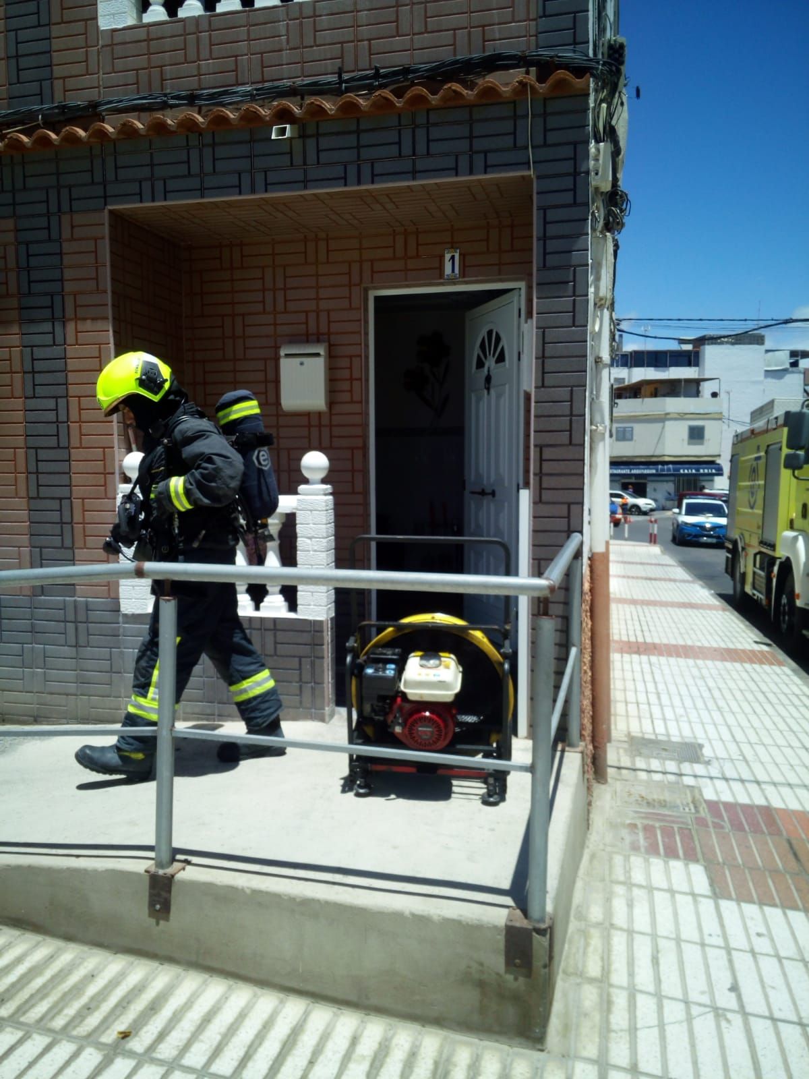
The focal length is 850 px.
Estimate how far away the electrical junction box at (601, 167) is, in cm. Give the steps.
Edge pixels: (601, 142), (601, 192)
Actual size ~ 29.1 cm
Size in pixels = 192 - 142 = 50 px
Depth = focal length * actual size / size in pixels = 850 * 29.1 / 50 = 494.7 cm
